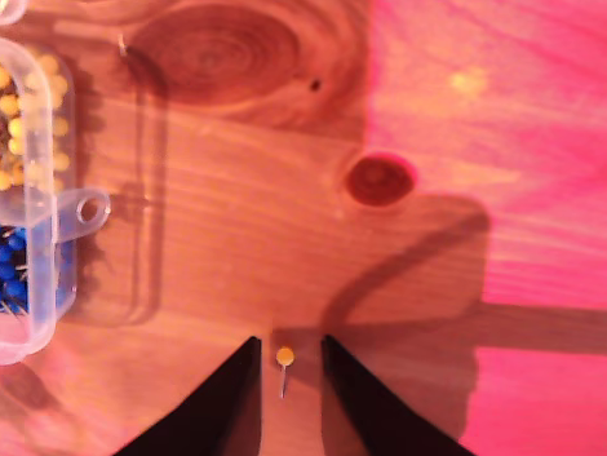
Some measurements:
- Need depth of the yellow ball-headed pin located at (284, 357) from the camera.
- 132 mm
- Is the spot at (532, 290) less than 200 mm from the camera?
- yes
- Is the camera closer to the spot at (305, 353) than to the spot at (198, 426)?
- no
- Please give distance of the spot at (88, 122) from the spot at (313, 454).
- 93 mm
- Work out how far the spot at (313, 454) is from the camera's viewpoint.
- 143 mm
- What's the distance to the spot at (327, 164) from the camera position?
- 119 mm
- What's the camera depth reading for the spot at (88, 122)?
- 120 mm
